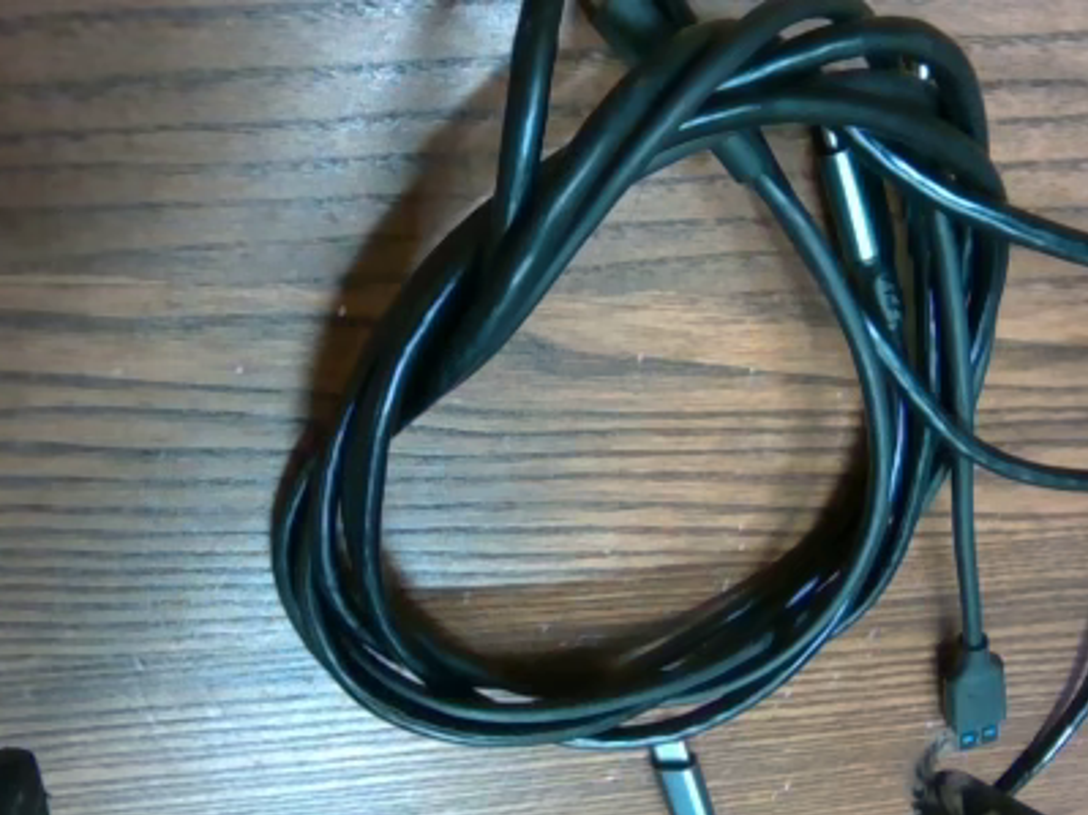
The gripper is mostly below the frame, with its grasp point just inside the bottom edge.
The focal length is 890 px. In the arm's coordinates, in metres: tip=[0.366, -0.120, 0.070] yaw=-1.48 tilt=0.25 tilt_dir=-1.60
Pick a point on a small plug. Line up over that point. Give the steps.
Small plug: at (974, 704)
Where the gripper would land: (393, 523)
Error right in the picture: about 0.148 m
Error up in the picture: about -0.078 m
Picture right, in the arm's axes = (cos(yaw), sin(yaw)) = (cos(-1.48), sin(-1.48)) = (0.091, -0.996)
Picture up, in the arm's axes = (-sin(yaw), cos(yaw)) = (0.996, 0.091)
Move = error right * picture right + error up * picture up = 0.148 * (0.091, -0.996) + (-0.078) * (0.996, 0.091) = (-0.064, -0.155) m
Goal = tip + move = (0.366, -0.120) + (-0.064, -0.155) = (0.302, -0.275) m
Distance to move = sqrt((-0.064)^2 + (-0.155)^2) = 0.168 m
Lined up to begin with (within 0.02 m)? 0.168 >= 0.02, so no
